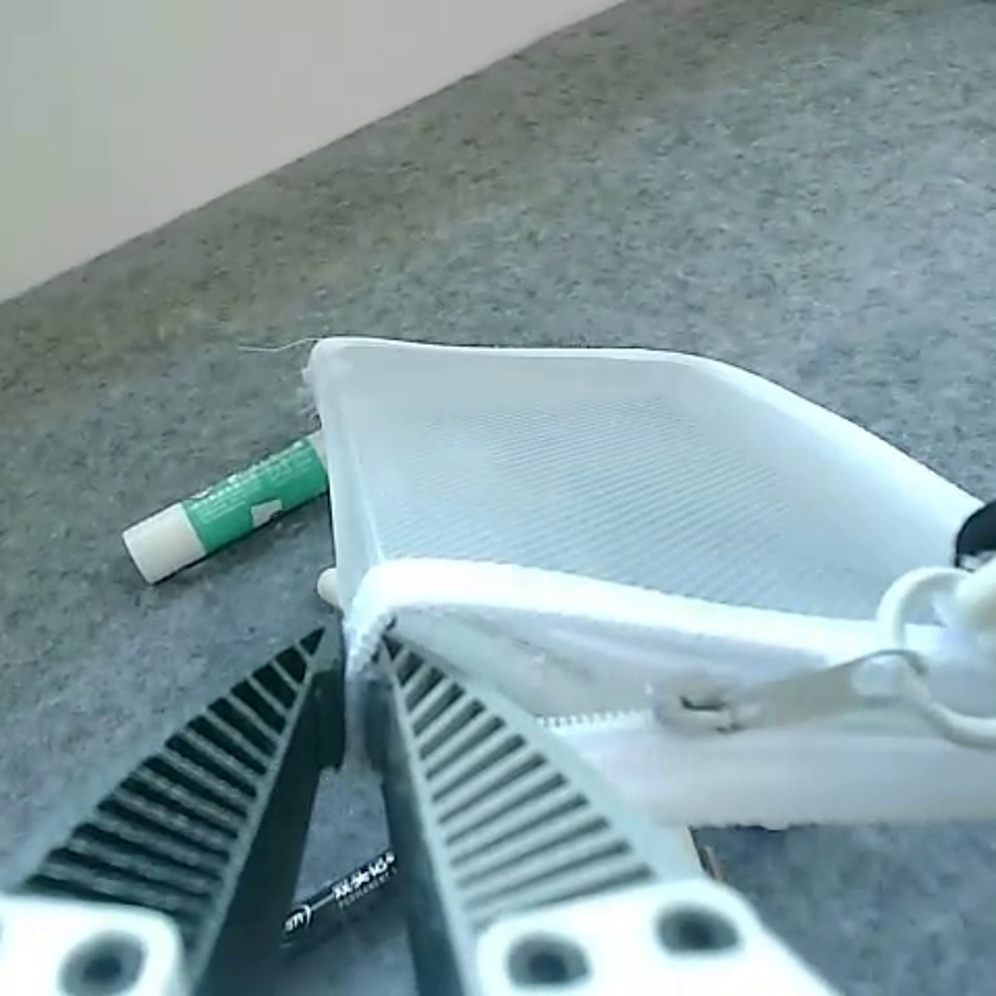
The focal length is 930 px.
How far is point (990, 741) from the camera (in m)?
0.14
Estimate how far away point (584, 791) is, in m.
0.10
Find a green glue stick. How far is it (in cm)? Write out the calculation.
Location: (223, 513)
Edge pixels: (219, 485), (245, 534)
Span in pixels = sqrt((245 - 219)^2 + (534 - 485)^2) = 55 px
Actual span: about 1.9 cm
Depth = focal length * actual span / span in pixels = 930 * 1.9 / 55 = 32.1 cm
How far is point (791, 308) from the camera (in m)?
0.34
